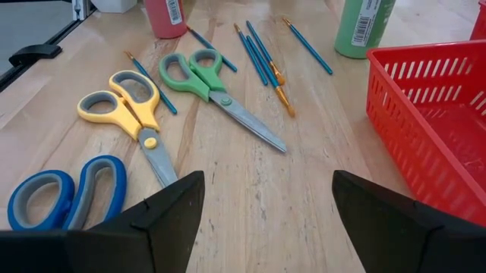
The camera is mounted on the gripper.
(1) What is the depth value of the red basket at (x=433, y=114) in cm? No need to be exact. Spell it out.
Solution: Twenty-two centimetres
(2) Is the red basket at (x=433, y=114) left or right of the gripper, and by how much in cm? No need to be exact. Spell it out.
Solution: Right by sixteen centimetres
